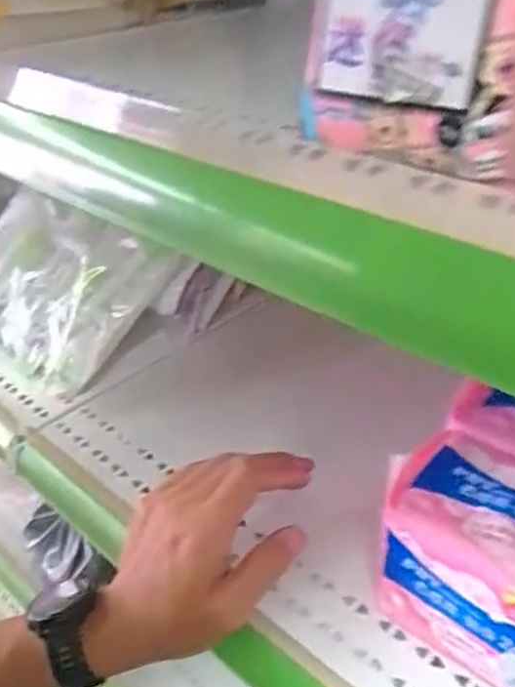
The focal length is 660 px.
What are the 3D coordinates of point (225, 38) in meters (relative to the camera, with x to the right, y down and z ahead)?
(-0.028, -0.266, 0.579)

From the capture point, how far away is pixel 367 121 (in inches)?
8.58

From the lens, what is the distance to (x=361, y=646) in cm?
37.9

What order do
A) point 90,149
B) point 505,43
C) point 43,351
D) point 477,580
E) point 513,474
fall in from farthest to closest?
point 43,351, point 513,474, point 477,580, point 90,149, point 505,43

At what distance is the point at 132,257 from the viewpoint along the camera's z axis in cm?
60.6

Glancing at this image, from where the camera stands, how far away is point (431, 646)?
368mm

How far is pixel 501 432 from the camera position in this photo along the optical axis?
0.39 meters

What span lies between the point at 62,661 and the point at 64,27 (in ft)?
1.35

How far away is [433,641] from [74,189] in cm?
31.0

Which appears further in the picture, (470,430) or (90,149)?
(470,430)

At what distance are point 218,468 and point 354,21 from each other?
10.96 inches

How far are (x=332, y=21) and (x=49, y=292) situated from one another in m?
0.44

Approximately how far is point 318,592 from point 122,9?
44.0 cm

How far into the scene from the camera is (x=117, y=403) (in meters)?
0.58

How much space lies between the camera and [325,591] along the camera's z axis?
1.343ft

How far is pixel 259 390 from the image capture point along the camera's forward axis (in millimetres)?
572

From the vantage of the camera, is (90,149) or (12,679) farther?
(12,679)

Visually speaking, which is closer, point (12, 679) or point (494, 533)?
point (494, 533)

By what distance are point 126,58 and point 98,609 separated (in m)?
0.41

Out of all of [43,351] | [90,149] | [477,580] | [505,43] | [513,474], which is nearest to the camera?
[505,43]

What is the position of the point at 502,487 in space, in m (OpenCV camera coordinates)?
(0.133, 0.078, 0.357)

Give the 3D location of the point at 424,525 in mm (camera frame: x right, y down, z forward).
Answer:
(88, 97, 347)

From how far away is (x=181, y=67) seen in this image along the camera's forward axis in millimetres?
591
